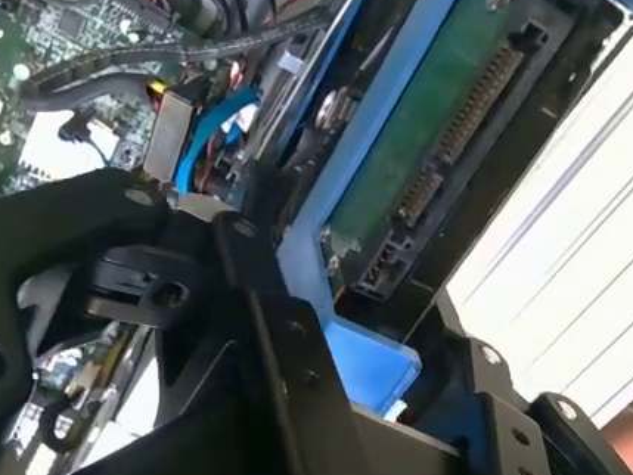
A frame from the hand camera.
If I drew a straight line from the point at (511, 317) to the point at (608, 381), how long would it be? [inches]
I'd say 4 inches.
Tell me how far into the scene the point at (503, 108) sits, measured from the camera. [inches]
4 inches from the camera.
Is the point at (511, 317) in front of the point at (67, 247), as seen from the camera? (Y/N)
N
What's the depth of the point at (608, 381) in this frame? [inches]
Around 17 inches.
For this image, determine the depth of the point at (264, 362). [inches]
Roughly 3 inches.
